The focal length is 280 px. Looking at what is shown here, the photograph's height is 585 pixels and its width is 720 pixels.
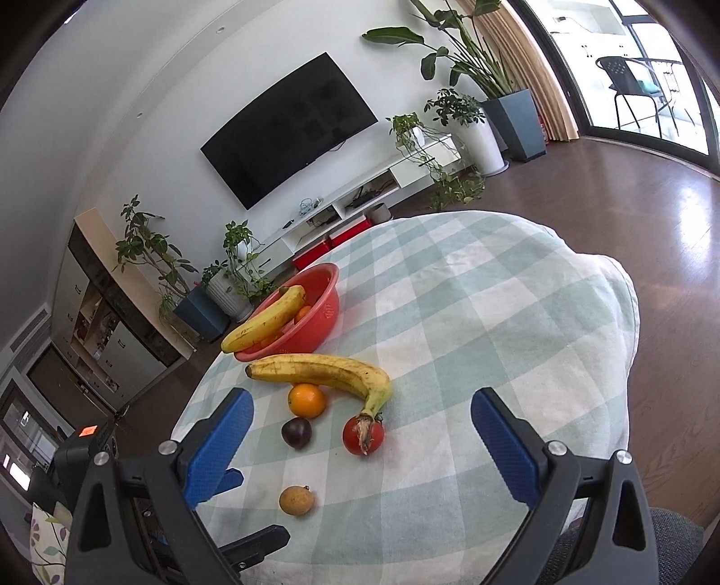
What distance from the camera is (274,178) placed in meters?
1.993

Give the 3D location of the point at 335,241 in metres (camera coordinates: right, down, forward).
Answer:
(-0.204, -0.563, 2.160)

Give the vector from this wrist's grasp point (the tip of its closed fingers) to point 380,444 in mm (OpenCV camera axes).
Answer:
(13, 62, 58)

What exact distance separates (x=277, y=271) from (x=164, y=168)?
1.560 meters

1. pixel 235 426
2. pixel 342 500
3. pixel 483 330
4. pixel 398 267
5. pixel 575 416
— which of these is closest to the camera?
pixel 235 426

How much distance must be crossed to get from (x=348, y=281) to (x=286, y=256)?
5.902ft

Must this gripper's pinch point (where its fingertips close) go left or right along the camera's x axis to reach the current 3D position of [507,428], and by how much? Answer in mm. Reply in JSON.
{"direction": "right", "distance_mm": 47}

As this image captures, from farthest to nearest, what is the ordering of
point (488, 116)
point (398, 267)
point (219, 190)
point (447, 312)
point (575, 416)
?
1. point (219, 190)
2. point (488, 116)
3. point (398, 267)
4. point (447, 312)
5. point (575, 416)

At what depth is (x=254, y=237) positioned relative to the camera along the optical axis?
2.283 metres

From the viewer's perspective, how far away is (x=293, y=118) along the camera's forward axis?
171.4 cm

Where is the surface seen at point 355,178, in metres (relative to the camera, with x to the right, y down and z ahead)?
(-0.050, -1.087, 2.060)

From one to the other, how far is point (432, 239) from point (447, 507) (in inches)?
14.09

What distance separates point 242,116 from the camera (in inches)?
65.02

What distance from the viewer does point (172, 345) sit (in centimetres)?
258.5

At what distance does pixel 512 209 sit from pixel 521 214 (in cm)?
10.4

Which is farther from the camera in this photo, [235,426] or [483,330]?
[483,330]

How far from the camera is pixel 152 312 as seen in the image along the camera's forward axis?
2442 mm

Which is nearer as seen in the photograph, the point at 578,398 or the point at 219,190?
the point at 578,398

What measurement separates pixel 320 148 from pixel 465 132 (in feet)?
3.627

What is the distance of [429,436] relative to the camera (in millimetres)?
174

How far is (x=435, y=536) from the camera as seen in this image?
0.114 metres

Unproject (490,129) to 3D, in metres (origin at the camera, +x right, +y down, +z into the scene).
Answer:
(0.949, -1.340, 1.532)

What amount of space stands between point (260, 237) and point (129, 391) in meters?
3.441

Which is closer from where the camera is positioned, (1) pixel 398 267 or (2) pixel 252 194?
(1) pixel 398 267

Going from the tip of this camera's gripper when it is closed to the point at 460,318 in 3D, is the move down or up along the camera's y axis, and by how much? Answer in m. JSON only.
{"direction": "up", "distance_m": 0.031}

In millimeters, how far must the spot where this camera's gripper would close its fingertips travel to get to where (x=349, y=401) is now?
128

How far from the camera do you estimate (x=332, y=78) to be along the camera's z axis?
153.3 cm
